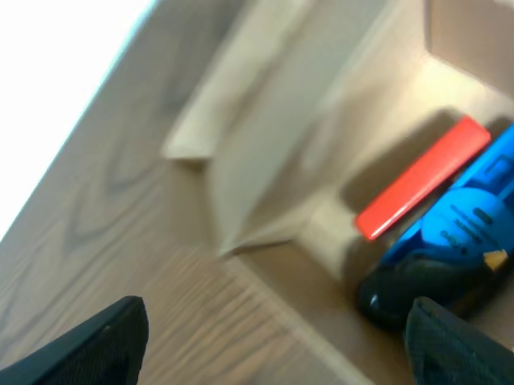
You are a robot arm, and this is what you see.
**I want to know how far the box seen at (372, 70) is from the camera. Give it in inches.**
approx. 8.0 in

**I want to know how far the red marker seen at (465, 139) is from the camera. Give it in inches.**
approx. 8.4 in

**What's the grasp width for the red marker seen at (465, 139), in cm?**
approx. 2.0 cm

